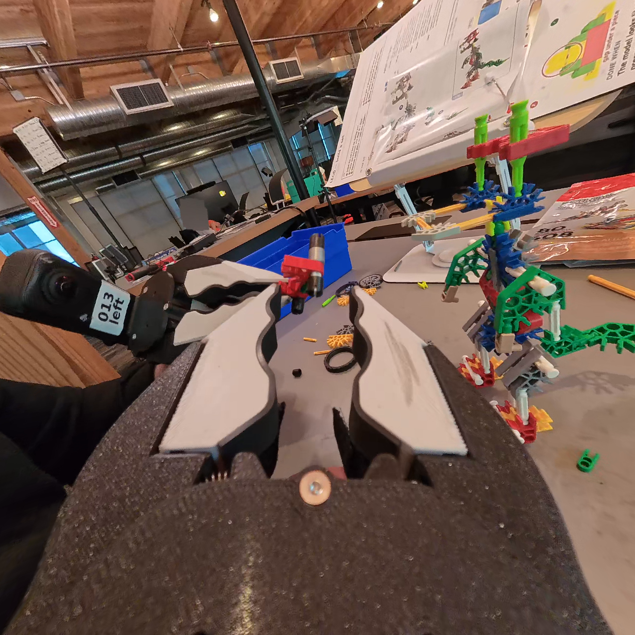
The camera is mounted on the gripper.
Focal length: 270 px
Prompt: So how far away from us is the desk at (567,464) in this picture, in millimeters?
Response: The camera is 166mm from the desk at (567,464).

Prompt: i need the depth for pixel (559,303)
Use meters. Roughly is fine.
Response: Its depth is about 0.17m.

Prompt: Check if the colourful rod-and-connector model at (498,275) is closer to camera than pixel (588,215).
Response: yep

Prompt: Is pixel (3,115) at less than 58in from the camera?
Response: nope

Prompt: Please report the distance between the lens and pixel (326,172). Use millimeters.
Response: About 3254mm.

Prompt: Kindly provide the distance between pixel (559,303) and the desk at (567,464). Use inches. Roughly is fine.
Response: Just about 4in.

